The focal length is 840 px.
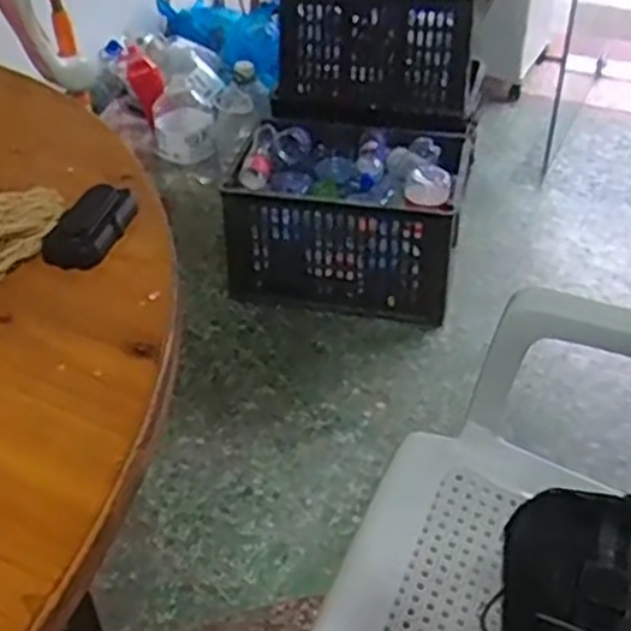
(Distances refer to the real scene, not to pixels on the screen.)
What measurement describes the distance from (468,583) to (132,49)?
1803 mm

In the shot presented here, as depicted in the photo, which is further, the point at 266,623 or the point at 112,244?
the point at 266,623

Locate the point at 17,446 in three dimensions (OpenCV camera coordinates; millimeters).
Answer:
(-190, 84, 536)

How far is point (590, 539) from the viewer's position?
88.1 centimetres

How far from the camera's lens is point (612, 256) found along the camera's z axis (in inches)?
79.72

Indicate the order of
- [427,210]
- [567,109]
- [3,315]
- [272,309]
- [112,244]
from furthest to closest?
[567,109] → [272,309] → [427,210] → [112,244] → [3,315]

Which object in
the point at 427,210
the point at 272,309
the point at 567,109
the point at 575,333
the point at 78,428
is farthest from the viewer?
the point at 567,109

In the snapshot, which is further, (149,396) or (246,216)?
(246,216)

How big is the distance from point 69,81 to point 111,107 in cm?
65.2

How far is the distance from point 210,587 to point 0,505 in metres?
0.89

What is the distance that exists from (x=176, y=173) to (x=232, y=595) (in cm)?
125.5

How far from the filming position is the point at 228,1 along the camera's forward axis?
9.172 feet

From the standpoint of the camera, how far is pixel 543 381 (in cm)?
167.1

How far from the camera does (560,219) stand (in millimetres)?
2149

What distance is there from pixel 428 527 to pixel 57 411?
1.601 feet

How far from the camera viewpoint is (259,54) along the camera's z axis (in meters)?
2.35

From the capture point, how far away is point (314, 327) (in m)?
1.82

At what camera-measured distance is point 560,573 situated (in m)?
0.85

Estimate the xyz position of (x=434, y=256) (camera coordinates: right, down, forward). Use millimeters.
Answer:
(248, -123, 1758)

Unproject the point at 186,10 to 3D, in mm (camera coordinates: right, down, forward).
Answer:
(-409, -971, 2669)

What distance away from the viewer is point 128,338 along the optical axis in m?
0.63

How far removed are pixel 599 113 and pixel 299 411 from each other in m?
1.50
